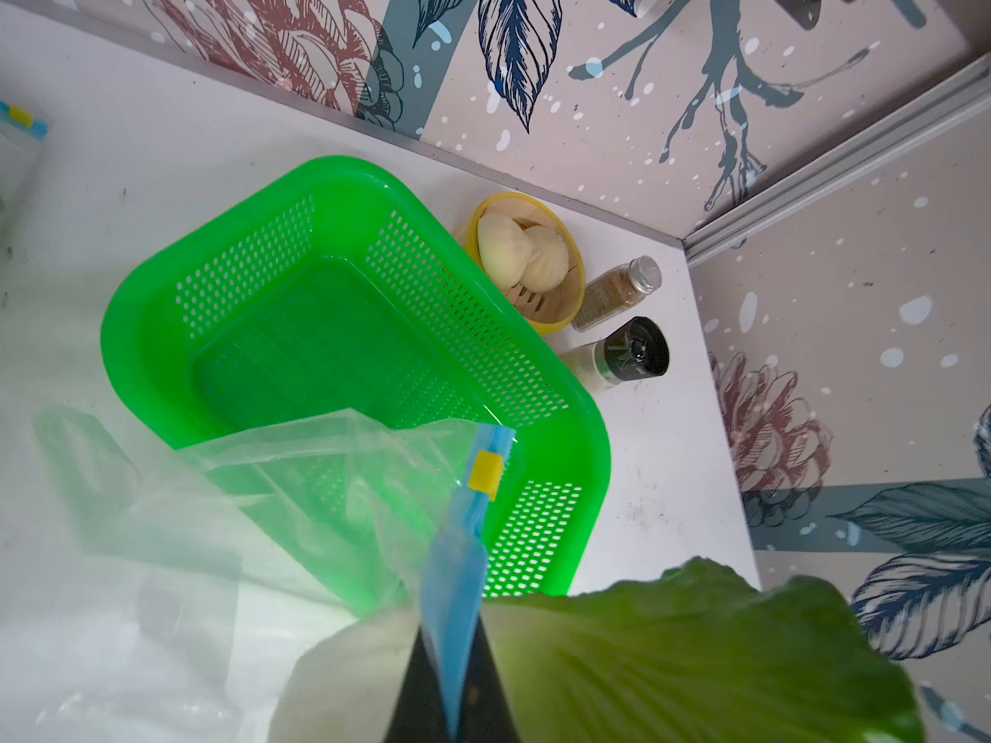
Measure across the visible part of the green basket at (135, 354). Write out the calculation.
Actual size ≈ 39.9 cm
Edge pixels: (158, 253), (610, 463)
Size in pixels = √((610 - 158)² + (463 - 253)²) = 498 px
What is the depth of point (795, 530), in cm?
65.6
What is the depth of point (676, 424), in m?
0.63
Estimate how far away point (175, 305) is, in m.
0.30
